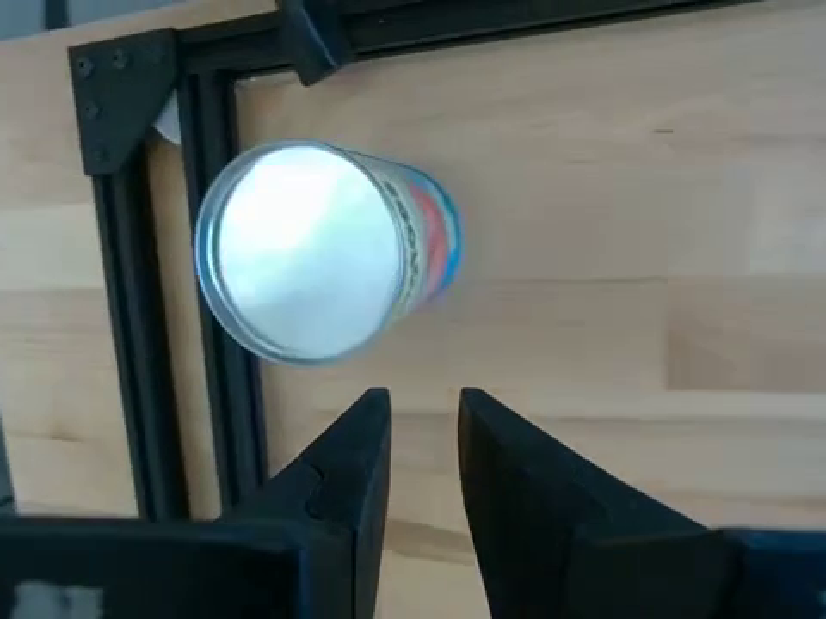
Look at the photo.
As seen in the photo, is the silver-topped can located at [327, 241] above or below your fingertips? The silver-topped can located at [327, 241] appears above the fingertips in the photo.
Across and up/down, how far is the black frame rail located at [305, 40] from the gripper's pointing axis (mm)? The alignment correction needed for the black frame rail located at [305, 40] in the tool frame is 37mm left and 83mm up.
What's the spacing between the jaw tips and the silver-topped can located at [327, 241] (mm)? The fingertips are 72mm from the silver-topped can located at [327, 241].
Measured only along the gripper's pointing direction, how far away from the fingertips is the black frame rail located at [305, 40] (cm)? 15.5cm from the fingertips.
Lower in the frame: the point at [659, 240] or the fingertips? In the frame, the fingertips appear lower than the point at [659, 240].
